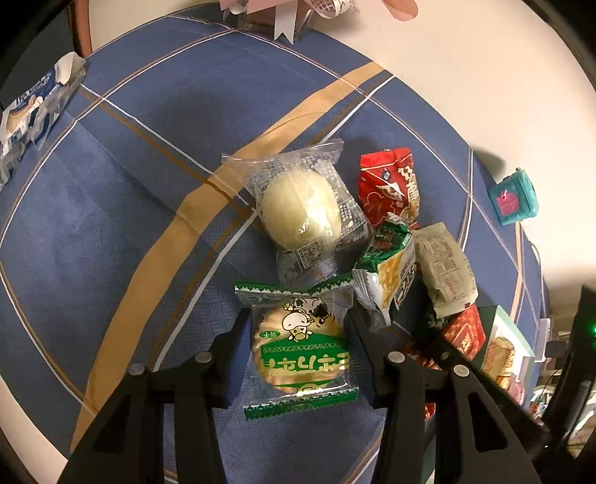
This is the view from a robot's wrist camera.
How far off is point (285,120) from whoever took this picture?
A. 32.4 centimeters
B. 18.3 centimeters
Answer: B
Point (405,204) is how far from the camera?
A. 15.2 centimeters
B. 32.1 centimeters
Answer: A
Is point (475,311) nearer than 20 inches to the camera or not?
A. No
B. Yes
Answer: B
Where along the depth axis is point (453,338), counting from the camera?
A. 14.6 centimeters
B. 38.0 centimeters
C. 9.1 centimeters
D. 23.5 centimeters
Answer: A
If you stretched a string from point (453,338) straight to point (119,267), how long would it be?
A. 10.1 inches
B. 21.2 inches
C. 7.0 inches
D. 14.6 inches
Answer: A
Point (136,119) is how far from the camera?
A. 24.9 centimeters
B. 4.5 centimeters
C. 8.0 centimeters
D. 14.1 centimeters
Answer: D
